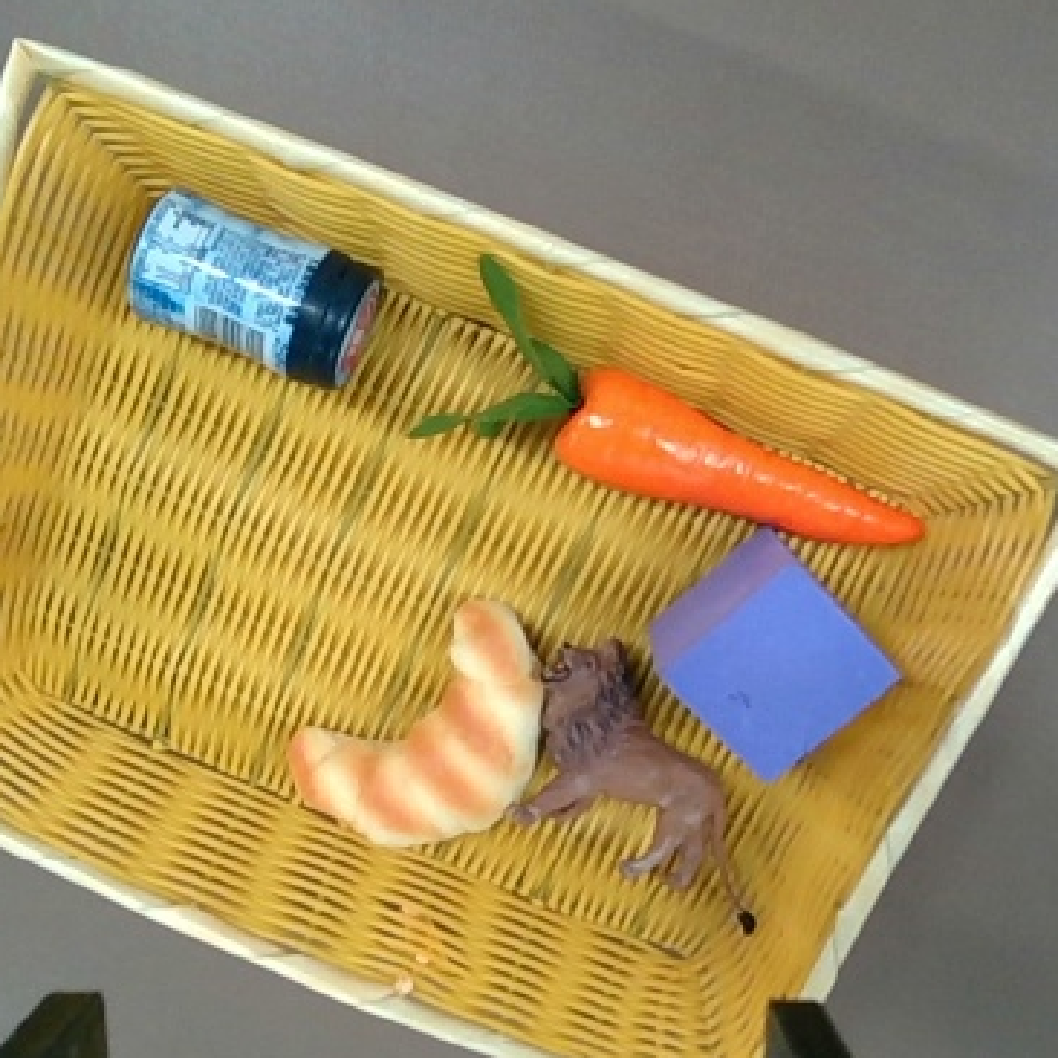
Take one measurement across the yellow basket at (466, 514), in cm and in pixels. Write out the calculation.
Actual span ≈ 28.9 cm
Opposite edges: (287, 972), (572, 246)
Apparent span = sqrt((572 - 287)^2 + (972 - 246)^2) = 780 px
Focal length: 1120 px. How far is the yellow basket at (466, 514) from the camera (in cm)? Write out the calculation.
Depth = focal length * actual span / apparent span = 1120 * 28.9 / 780 = 41.5 cm
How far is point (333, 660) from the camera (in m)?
0.47
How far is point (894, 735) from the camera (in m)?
0.41
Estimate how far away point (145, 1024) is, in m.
0.52
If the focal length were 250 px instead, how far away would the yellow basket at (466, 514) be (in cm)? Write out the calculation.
Depth = focal length * actual span / apparent span = 250 * 28.9 / 780 = 9.3 cm
